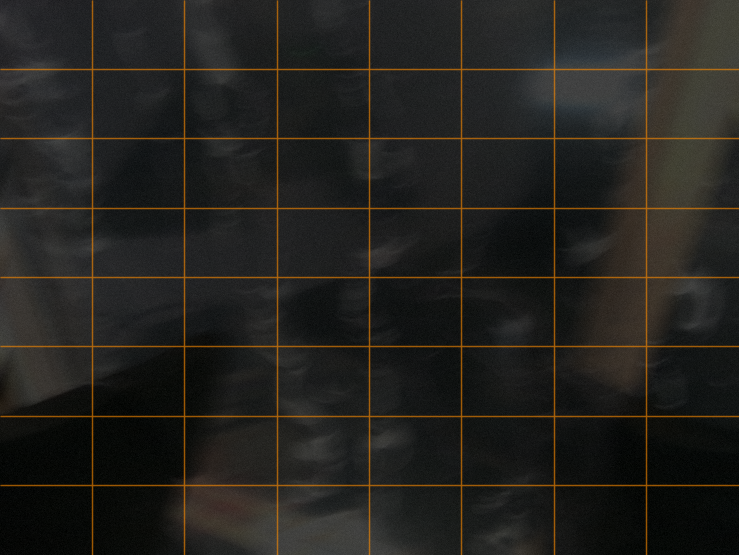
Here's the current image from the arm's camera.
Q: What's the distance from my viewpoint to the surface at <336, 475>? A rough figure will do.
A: 11 in
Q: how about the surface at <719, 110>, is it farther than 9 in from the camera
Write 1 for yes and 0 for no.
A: 0
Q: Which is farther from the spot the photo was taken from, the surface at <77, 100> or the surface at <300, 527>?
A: the surface at <300, 527>
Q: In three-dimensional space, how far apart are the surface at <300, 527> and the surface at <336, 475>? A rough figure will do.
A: 2 in
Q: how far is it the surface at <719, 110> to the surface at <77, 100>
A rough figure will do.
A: 10 in
